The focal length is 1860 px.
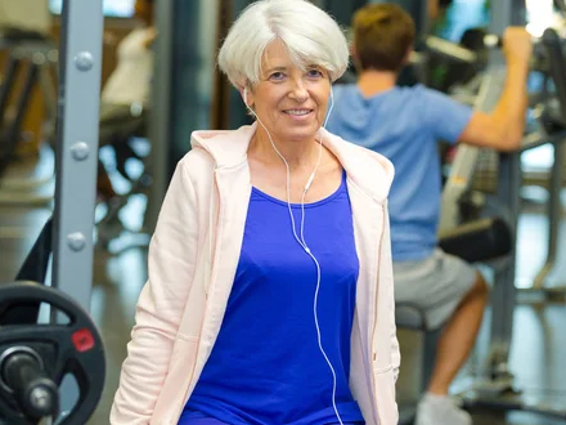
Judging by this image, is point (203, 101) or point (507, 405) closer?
point (507, 405)

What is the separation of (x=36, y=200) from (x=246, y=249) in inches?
377

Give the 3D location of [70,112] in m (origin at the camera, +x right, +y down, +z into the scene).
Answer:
(-0.37, -0.17, 3.20)

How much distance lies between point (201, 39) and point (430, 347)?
527cm

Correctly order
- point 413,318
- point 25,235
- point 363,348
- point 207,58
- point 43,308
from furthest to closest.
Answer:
point 207,58 → point 25,235 → point 413,318 → point 43,308 → point 363,348

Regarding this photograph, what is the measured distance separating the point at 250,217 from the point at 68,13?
467mm

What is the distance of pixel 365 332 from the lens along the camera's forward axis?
320cm

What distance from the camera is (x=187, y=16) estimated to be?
1066 centimetres

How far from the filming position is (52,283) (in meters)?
3.27

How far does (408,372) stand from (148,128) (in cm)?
421

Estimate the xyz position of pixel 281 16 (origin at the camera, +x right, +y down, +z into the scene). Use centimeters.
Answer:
(0, -34, 317)

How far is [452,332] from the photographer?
559 centimetres

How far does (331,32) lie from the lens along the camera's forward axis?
321cm

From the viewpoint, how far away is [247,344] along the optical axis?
3187mm

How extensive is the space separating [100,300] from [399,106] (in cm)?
306

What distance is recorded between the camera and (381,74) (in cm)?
535

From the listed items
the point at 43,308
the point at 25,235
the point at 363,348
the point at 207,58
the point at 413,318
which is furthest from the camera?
the point at 207,58

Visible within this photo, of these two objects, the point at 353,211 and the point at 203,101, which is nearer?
the point at 353,211

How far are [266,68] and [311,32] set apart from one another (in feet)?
0.35

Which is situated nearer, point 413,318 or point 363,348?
point 363,348

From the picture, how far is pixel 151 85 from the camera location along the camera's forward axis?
411 inches

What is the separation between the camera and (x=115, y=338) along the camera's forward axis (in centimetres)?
694

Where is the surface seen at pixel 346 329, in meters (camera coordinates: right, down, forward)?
(0.11, 0.21, 3.27)
